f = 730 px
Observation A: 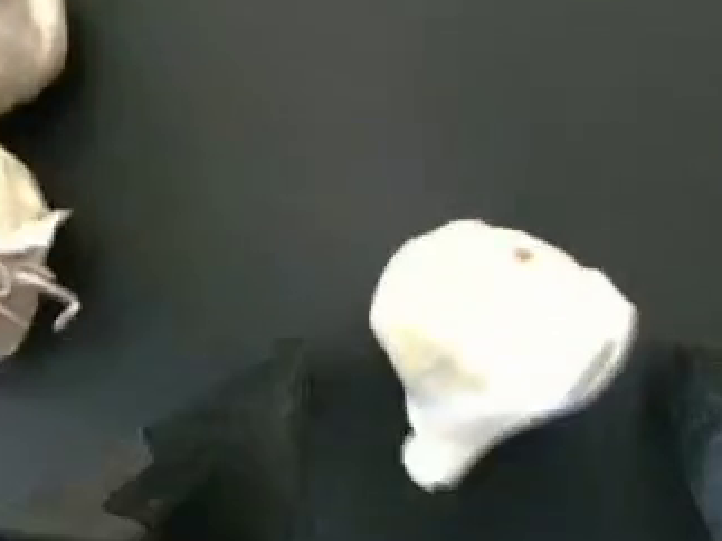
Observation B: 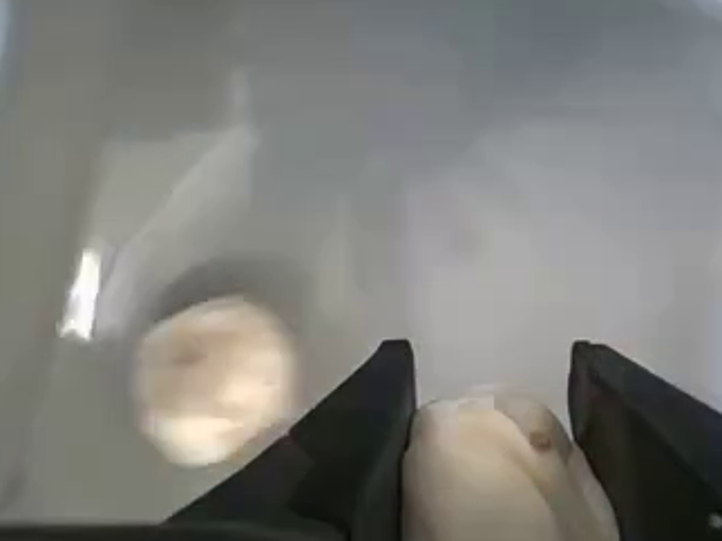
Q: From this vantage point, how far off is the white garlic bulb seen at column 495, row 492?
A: 8.2 centimeters or so.
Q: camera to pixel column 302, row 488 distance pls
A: About 6.5 centimeters.
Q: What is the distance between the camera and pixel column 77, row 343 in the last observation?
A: 18.9 centimeters from the camera.
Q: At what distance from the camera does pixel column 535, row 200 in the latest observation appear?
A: It's roughly 17.6 centimeters from the lens.
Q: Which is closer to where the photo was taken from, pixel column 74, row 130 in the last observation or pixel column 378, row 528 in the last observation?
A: Pixel column 378, row 528 in the last observation is nearer the lens.
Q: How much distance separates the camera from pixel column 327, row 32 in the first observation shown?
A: It's roughly 13.0 centimeters from the lens.
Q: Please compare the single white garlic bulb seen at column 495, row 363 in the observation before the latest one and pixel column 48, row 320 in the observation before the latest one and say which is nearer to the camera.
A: It looks like the single white garlic bulb seen at column 495, row 363 in the observation before the latest one is nearer.
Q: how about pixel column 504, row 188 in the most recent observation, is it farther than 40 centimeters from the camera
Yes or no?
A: no
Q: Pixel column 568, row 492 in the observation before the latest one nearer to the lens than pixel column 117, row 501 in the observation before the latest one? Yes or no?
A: no
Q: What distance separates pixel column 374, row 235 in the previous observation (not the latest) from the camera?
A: Roughly 12.1 centimeters from the viewpoint.
